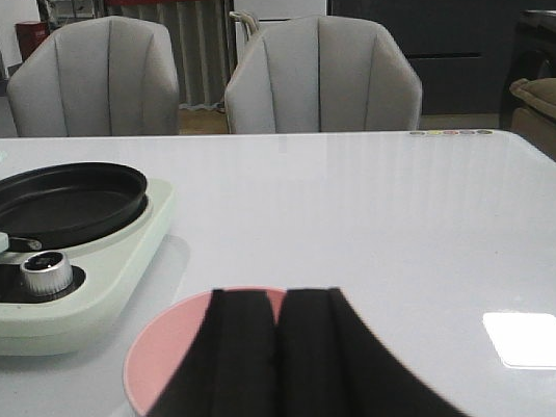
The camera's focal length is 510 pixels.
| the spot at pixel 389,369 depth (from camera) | 86 millimetres |
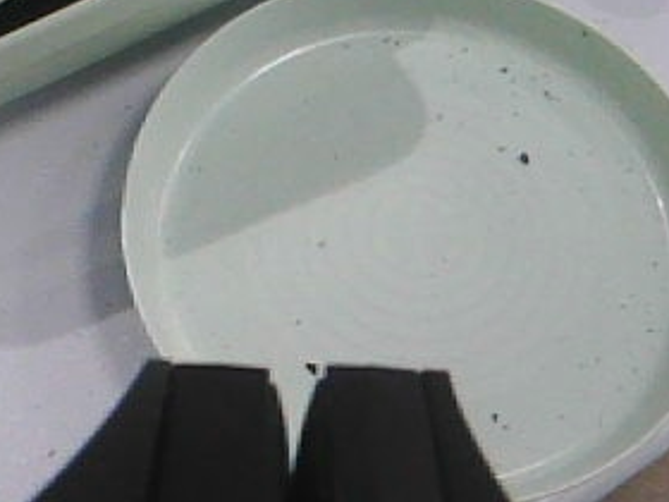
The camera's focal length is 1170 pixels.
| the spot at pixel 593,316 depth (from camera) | 363 millimetres |
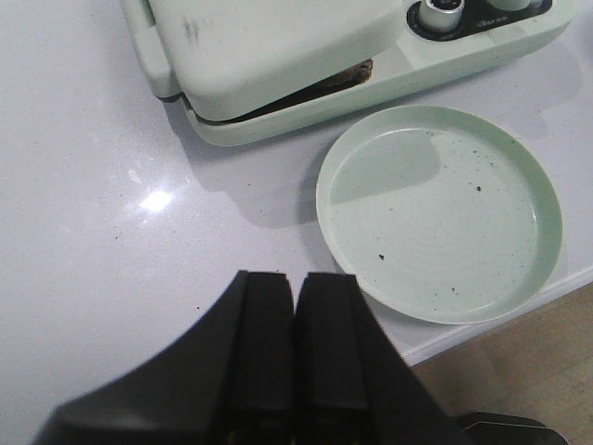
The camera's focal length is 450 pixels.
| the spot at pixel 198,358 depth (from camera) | 77 millimetres |
